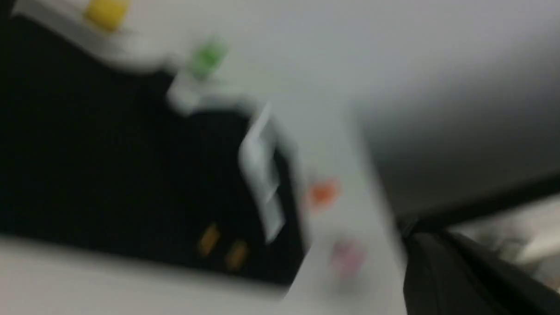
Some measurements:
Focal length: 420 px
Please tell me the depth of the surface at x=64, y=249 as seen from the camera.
Roughly 0.322 m.
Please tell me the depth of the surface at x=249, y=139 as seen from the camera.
Roughly 0.565 m.
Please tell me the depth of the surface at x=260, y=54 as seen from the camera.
Roughly 0.698 m.
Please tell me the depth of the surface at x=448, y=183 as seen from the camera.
Roughly 1.244 m.
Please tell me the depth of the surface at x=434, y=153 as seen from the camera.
Roughly 1.133 m.
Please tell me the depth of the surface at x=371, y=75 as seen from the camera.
Roughly 0.873 m.
